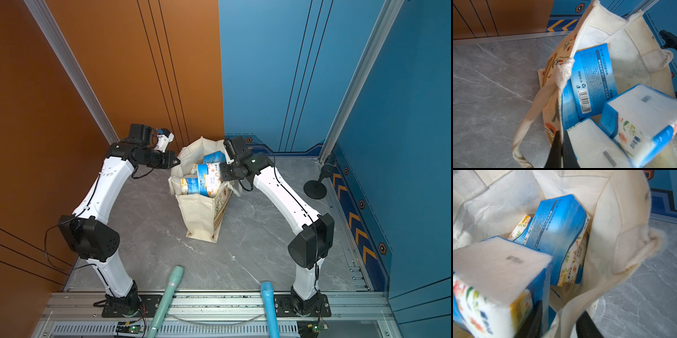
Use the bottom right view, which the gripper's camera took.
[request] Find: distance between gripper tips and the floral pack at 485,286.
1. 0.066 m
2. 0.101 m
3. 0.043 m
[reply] 1
